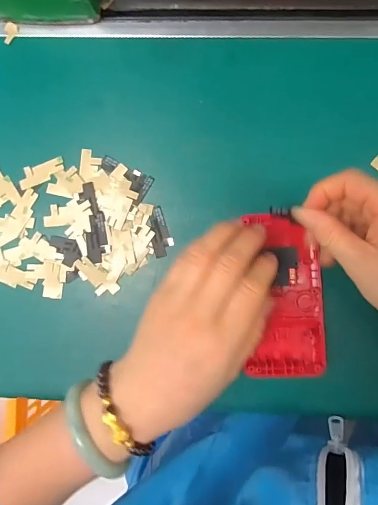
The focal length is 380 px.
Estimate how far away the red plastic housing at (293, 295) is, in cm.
29.5
